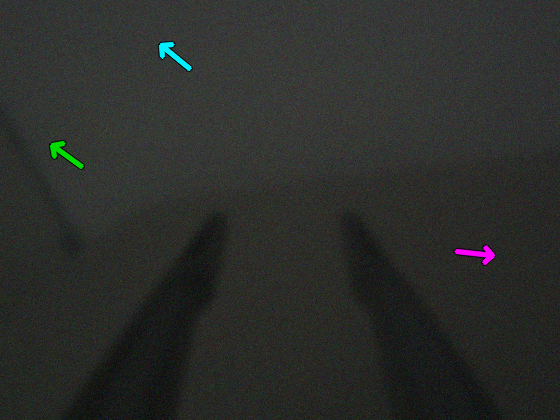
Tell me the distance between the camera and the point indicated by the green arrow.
The photo places the point indicated by the green arrow at a depth of 76.0 cm.
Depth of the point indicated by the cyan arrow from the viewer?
Measured from the camera, the point indicated by the cyan arrow is 59.6 cm away.
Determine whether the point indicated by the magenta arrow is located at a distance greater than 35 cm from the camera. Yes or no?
no
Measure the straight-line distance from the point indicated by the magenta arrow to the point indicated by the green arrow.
The point indicated by the green arrow lies at a distance from the point indicated by the magenta arrow of about 97.1 cm.
